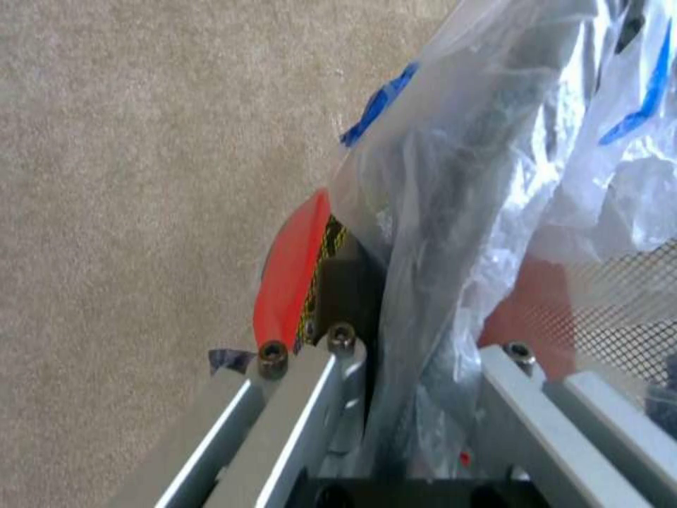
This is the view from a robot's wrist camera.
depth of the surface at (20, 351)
34.7 centimetres
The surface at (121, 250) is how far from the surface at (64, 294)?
6.4 centimetres
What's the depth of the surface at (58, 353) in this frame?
35.9 centimetres
